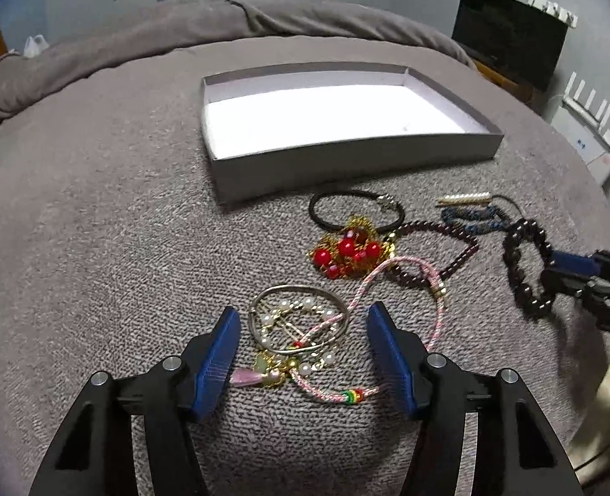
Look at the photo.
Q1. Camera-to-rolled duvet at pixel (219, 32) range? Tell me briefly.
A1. 48.1 centimetres.

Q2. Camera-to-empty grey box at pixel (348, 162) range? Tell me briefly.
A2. 17.3 centimetres.

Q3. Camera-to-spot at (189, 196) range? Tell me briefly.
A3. 17.9 centimetres.

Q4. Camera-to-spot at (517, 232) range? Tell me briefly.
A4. 15.6 centimetres.

